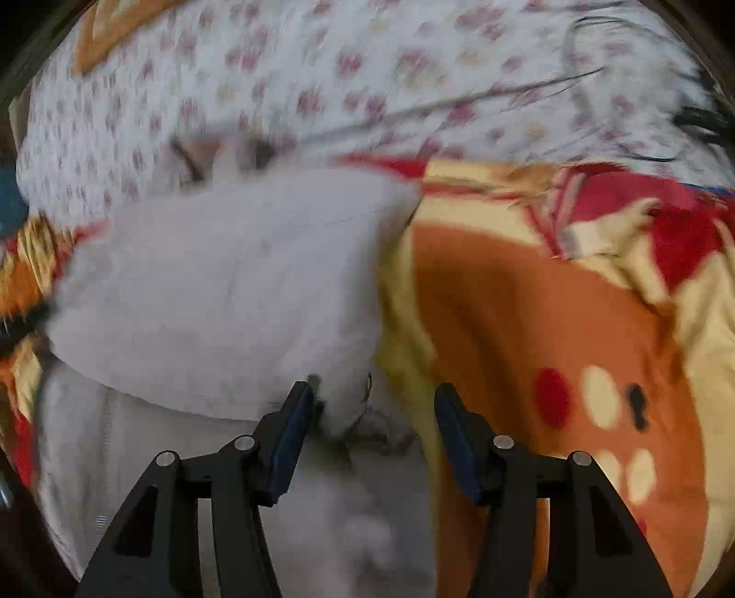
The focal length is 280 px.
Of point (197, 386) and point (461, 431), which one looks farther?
point (197, 386)

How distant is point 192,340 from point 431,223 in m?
0.180

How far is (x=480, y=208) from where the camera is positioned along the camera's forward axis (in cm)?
21.5

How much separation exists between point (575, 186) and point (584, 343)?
0.502 feet

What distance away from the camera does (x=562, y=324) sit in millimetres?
147

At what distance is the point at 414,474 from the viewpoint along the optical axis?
0.105 metres

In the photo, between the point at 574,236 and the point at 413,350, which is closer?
the point at 413,350

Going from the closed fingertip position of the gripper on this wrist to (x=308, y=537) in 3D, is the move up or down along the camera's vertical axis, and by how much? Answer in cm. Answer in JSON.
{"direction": "down", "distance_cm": 6.1}

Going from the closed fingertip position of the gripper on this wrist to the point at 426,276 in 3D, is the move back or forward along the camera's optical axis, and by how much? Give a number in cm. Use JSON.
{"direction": "forward", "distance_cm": 4.3}

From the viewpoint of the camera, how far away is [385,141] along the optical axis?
238 mm

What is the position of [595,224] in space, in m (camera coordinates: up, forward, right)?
(0.076, 0.173, 0.186)

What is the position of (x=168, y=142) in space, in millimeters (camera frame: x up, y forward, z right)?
(210, 229, -250)

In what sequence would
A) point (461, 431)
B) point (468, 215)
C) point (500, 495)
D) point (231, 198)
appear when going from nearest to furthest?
1. point (500, 495)
2. point (461, 431)
3. point (231, 198)
4. point (468, 215)

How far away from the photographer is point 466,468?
0.234 feet

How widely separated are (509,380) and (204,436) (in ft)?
0.509

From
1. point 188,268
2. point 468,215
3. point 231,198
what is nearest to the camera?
point 188,268

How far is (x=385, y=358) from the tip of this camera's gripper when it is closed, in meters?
0.018

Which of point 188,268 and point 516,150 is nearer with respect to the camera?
point 188,268

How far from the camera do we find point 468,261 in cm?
18.0

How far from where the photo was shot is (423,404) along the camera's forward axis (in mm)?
120

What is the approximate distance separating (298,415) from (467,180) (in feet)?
0.788

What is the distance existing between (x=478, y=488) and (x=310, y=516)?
79 millimetres

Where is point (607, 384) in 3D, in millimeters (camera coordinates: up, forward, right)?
(-42, 123, 142)

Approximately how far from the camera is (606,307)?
15.4 centimetres

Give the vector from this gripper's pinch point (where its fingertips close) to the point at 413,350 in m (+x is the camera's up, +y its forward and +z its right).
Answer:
(0.019, 0.011, 0.019)

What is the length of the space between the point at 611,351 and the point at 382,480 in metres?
0.162

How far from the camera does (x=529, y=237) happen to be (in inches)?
7.58
